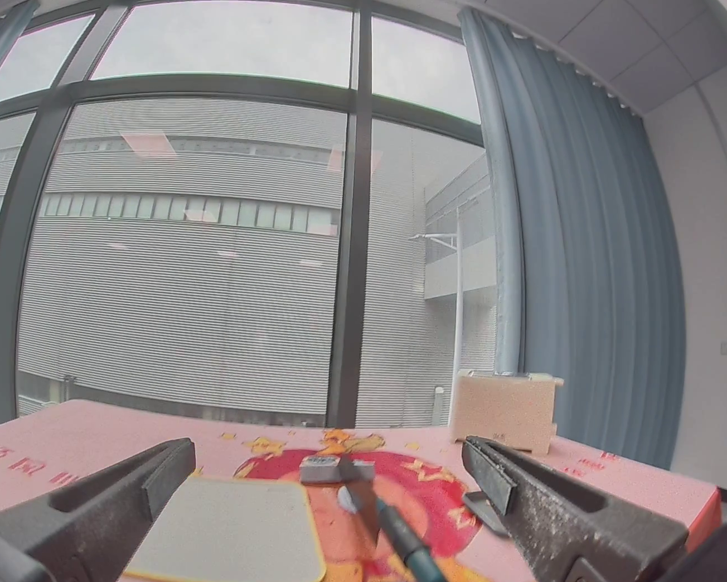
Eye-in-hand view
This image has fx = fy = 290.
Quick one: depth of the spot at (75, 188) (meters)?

approx. 0.859m

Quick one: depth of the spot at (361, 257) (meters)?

approx. 1.011m

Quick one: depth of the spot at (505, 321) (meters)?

approx. 1.034m

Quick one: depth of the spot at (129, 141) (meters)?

approx. 0.946m

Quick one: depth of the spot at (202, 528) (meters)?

approx. 0.224m

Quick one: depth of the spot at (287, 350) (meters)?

approx. 1.049m

